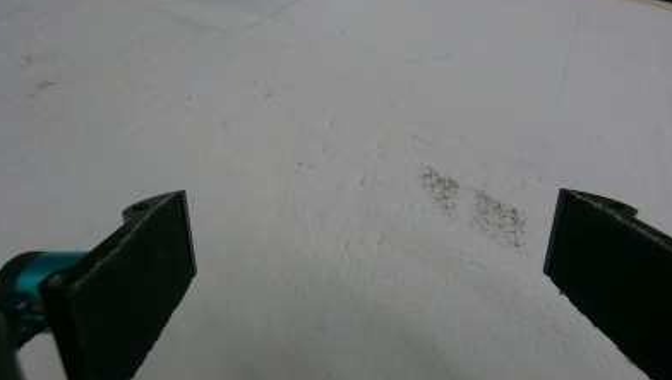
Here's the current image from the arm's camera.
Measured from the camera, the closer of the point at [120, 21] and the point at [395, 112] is the point at [395, 112].
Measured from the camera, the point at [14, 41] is 23.2cm away.
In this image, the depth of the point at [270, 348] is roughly 12.5cm.
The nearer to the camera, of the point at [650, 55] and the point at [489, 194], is the point at [489, 194].
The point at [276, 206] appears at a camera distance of 16.2cm.
